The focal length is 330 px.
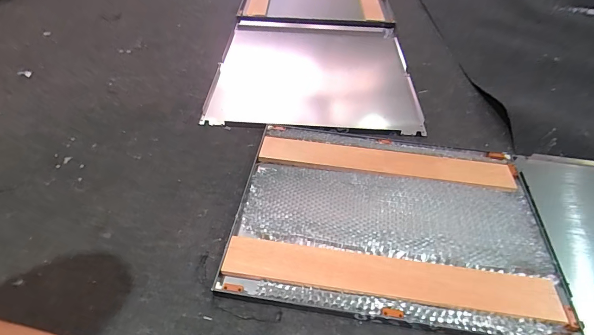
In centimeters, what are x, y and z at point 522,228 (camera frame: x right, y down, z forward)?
(42.1, 11.4, 61.9)

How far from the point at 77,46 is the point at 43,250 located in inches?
30.43

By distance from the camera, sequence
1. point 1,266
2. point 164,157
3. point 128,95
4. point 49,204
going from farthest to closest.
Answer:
1. point 128,95
2. point 164,157
3. point 49,204
4. point 1,266

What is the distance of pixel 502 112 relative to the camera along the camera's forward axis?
82.4 centimetres

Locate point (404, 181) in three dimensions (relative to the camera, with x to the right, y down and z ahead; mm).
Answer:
(221, 29, 685)

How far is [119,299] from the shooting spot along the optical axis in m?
0.523

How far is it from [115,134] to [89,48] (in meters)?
0.462

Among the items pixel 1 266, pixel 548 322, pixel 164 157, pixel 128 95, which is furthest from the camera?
pixel 128 95

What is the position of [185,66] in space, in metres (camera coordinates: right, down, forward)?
(-0.333, -0.301, 0.993)

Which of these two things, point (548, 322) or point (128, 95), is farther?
point (128, 95)

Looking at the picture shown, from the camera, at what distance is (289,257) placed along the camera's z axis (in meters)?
0.565

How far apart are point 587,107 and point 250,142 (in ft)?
2.936

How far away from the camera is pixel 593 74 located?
1.025 metres

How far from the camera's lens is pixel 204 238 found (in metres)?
0.600

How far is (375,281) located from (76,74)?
95.4 centimetres

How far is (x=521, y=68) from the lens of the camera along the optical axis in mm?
1017

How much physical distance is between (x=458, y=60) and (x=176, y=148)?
0.965 meters

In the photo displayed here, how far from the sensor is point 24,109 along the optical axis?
83.5 centimetres

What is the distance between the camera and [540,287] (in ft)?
1.771

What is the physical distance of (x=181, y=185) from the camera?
684 mm

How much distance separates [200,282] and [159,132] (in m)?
0.402

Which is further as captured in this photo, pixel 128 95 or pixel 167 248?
pixel 128 95

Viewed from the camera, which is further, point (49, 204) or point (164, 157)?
point (164, 157)
